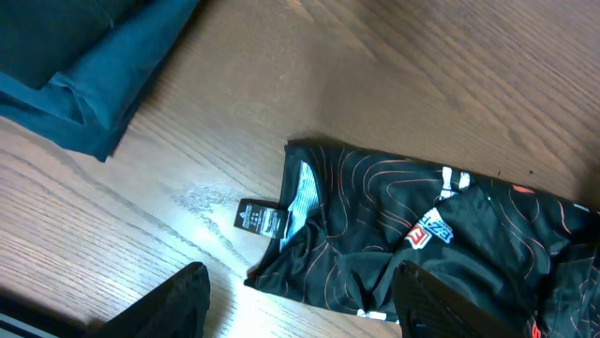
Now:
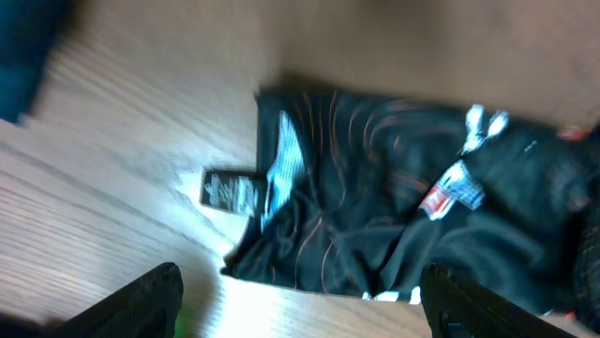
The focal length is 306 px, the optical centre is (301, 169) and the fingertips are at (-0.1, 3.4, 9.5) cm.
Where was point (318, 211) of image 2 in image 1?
[326, 237]
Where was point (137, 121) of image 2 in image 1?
[185, 164]
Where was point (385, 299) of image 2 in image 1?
[376, 316]
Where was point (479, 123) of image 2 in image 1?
[450, 178]
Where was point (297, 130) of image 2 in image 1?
[314, 174]
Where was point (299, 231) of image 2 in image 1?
[309, 253]
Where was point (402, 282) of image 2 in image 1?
[389, 302]
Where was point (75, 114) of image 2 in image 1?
[141, 156]
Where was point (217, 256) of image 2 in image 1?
[233, 274]
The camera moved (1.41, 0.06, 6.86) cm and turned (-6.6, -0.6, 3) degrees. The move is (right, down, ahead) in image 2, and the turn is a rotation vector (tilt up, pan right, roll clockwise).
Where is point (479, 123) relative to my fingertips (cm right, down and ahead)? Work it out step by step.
Same point in image 1: (450, 178)
Lens distortion: small
With the camera's turn undone = (450, 178) rotated by (6.6, 0.6, -3) degrees = (454, 135)
Shift in x = 454 - 479 = -25 px
Pixels from centre = 454 - 301 = 153 px
Depth = (focal length · move right - pixels from centre · move ahead) / shift = (306 · 1.41 - 153 · 6.86) / (-25) = (431.46 - 1049.58) / (-25) = -618.12 / (-25) = 24.7 cm
Right of the camera ≈ 14.5 cm
Down from the camera ≈ -3.8 cm
Offset = (right, down, depth) - fingertips = (14.5, -3.8, 24.7) - (-0.1, 3.4, 9.5) = (14.6, -7.2, 15.2) cm
Between the fingers? no
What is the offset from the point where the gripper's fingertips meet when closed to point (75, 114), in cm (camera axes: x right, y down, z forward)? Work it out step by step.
Same point in image 1: (141, 156)
Lens distortion: small
With the camera's turn undone = (141, 156) rotated by (6.6, 0.6, -3) degrees = (142, 129)
Shift in x = 142 - 75 = 67 px
Pixels from centre = 142 - 301 = -159 px
Depth = (focal length · move right - pixels from centre · move ahead) / shift = (306 · 1.41 - (-159) · 6.86) / 67 = (431.46 - (-1090.74)) / 67 = 1522.2 / 67 = 22.7 cm
Right of the camera ≈ -17.1 cm
Down from the camera ≈ -4.2 cm
Offset = (right, down, depth) - fingertips = (-17.1, -4.2, 22.7) - (-0.1, 3.4, 9.5) = (-17.0, -7.6, 13.2) cm
Between the fingers? no
